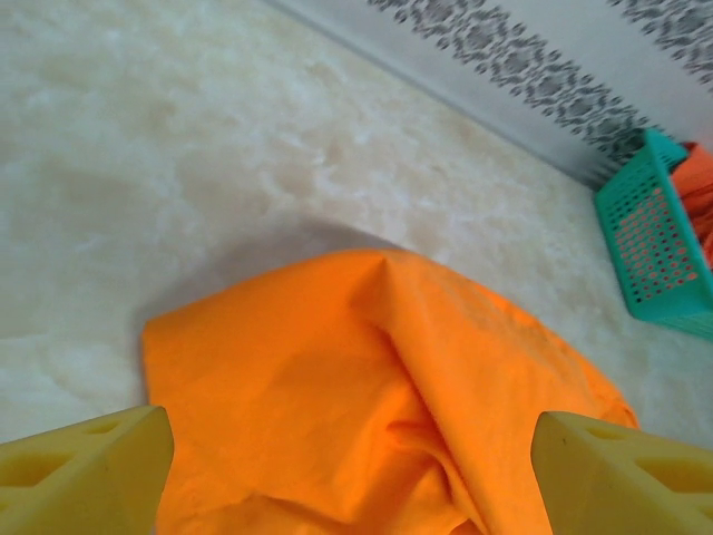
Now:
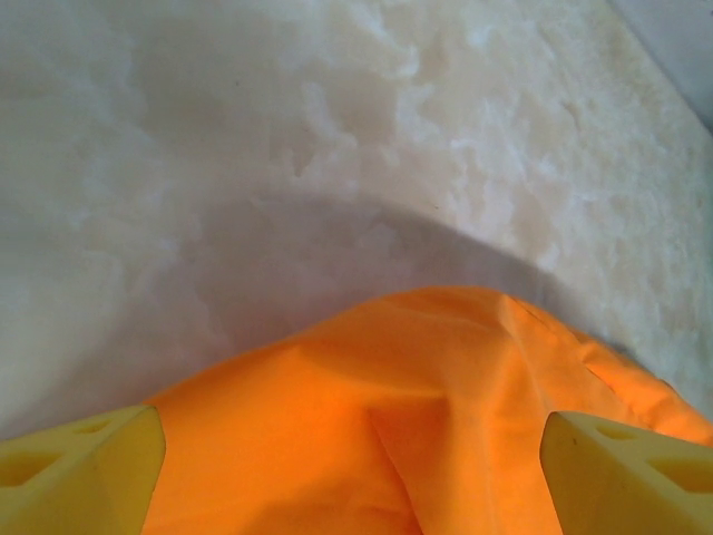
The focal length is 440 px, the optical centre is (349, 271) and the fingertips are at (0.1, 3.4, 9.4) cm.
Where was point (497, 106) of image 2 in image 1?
[382, 172]
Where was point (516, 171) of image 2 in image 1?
[404, 206]
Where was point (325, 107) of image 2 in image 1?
[273, 182]
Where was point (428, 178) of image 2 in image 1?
[342, 214]
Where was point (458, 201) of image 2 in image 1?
[365, 225]
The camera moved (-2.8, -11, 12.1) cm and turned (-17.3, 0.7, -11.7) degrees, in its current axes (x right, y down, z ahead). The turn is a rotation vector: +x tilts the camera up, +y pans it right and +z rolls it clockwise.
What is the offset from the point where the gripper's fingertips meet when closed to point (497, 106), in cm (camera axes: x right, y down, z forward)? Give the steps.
Match in image 1: (382, 172)
Lens distortion: small
With the camera's turn undone = (382, 172) rotated by (17.3, -0.7, 11.7) degrees = (417, 28)
Disparity in x = 417 - 497 = -80 px
Pixels from centre = 417 - 349 = 68 px
Depth = (focal length · move right - pixels from centre · move ahead) / disparity = (440 · (-2.8) - 68 · 12.1) / (-80) = (-1232 - 822.8) / (-80) = -2054.8 / (-80) = 25.7 cm
Right of the camera = (x - centre x) · depth / focal length = (497 - 349) · 25.7 / 440 = 8.6 cm
Down from the camera = (y - centre y) · depth / focal length = (106 - 271) · 25.7 / 440 = -9.6 cm
Offset = (right, down, depth) - fingertips = (8.6, -9.6, 25.7) - (0.1, 3.4, 9.4) = (8.5, -13.0, 16.3) cm
Would closing now pinch that exact spot? no
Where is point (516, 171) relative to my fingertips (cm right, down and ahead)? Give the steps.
Match in image 1: (404, 206)
Lens distortion: small
With the camera's turn undone = (404, 206) rotated by (17.3, -0.7, 11.7) degrees = (431, 74)
Disparity in y = 74 - 171 = -97 px
Pixels from centre = 74 - 271 = -197 px
Depth = (focal length · move down - pixels from centre · move ahead) / disparity = (440 · (-11) - (-197) · 12.1) / (-97) = (-4840 - (-2383.7)) / (-97) = -2456.3 / (-97) = 25.3 cm
Right of the camera = (x - centre x) · depth / focal length = (516 - 349) · 25.3 / 440 = 9.6 cm
Down from the camera = (y - centre y) · depth / focal length = (171 - 271) · 25.3 / 440 = -5.8 cm
Offset = (right, down, depth) - fingertips = (9.6, -5.8, 25.3) - (0.1, 3.4, 9.4) = (9.5, -9.2, 15.9) cm
Would closing now pinch that exact spot? no
